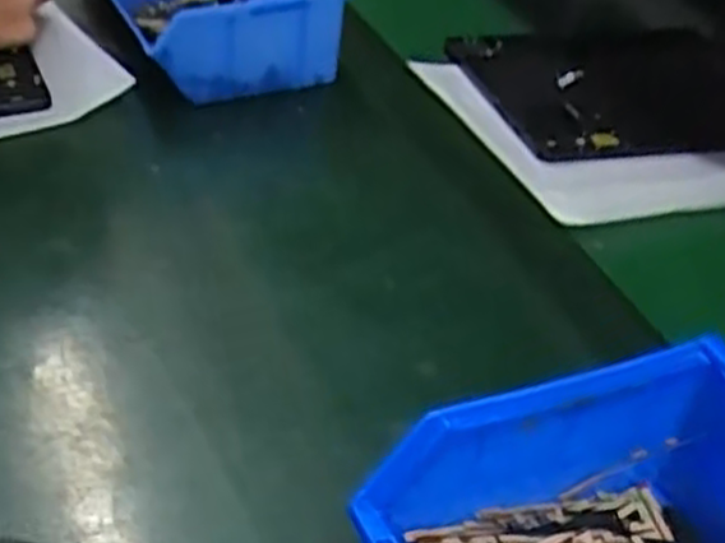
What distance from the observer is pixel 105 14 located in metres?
0.61

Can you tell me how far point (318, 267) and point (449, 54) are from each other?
0.938ft

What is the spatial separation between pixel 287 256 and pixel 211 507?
0.15 m

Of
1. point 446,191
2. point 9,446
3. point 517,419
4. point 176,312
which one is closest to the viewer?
point 517,419

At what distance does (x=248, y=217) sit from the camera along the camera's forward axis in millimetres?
493

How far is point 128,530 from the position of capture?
33.7cm

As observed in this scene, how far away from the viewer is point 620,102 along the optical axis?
0.69 m

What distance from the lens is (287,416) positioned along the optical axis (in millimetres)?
392

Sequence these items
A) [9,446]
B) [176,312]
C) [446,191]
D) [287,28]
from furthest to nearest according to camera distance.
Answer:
[287,28] → [446,191] → [176,312] → [9,446]

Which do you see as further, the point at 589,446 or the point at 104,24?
the point at 104,24

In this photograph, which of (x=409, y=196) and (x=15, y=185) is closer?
(x=409, y=196)

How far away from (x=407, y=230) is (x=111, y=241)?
14.9 centimetres

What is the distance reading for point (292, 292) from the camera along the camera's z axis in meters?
0.44

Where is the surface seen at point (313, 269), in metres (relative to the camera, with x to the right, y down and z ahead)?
(-0.023, -0.001, 0.442)

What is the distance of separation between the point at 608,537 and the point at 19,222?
334 mm

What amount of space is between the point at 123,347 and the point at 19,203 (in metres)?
0.15

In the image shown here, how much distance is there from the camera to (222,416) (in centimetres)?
38.8

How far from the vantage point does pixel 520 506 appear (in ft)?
1.14

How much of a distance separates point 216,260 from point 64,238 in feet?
0.28

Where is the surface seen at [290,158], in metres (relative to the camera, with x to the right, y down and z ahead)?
(-0.041, -0.063, 0.535)

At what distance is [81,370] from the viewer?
0.40 metres

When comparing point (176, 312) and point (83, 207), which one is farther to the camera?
point (83, 207)

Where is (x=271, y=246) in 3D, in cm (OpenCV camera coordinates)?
(-4.5, -1.2, 46.8)
